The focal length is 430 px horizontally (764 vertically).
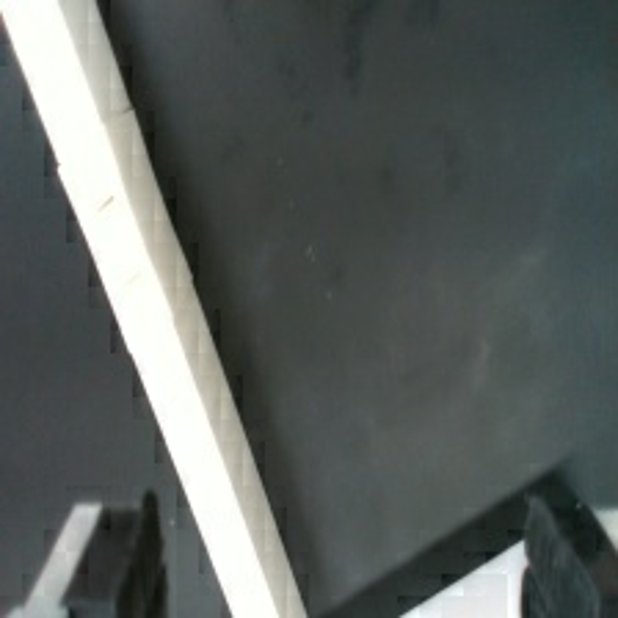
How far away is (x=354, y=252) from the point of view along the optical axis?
20.9 centimetres

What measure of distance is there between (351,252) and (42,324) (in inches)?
6.16

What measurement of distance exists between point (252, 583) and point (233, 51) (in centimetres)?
14.0

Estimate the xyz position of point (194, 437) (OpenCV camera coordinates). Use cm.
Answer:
(-5.4, 3.4, 19.6)

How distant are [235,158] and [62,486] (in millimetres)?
144

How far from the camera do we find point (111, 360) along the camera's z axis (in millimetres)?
224

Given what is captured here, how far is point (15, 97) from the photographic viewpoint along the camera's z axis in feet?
0.648

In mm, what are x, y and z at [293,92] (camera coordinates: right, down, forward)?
(-9, -53, 195)

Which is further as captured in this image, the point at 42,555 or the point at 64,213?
the point at 42,555

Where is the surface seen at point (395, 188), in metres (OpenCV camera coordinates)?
(0.038, -0.030, 0.202)

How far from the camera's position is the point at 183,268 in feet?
0.683

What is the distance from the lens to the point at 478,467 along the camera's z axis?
23.1cm

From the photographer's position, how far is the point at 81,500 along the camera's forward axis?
24.1 centimetres

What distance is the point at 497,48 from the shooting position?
0.621 feet

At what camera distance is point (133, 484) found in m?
0.238

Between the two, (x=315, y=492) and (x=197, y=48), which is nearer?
(x=197, y=48)

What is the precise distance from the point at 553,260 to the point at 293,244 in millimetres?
123

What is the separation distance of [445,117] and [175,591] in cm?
20.5

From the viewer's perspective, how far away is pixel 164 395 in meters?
0.192

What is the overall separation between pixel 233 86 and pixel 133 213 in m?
0.053
